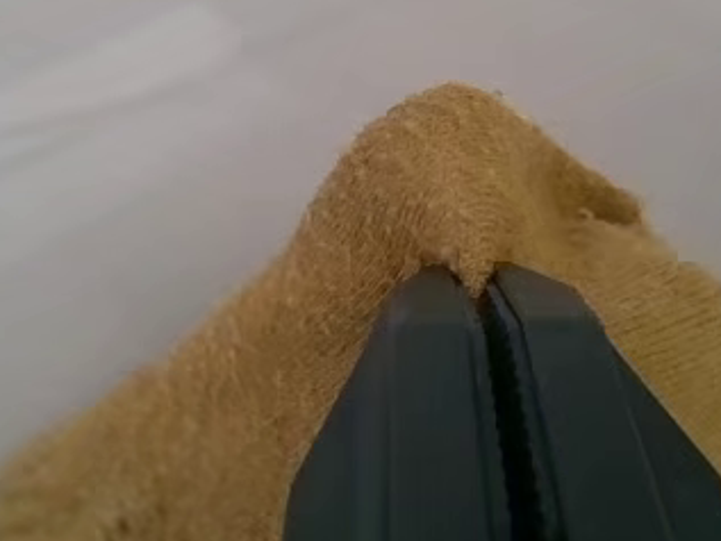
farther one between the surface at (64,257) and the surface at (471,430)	The surface at (64,257).
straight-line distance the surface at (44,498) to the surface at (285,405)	39 mm.
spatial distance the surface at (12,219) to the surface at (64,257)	18 mm.
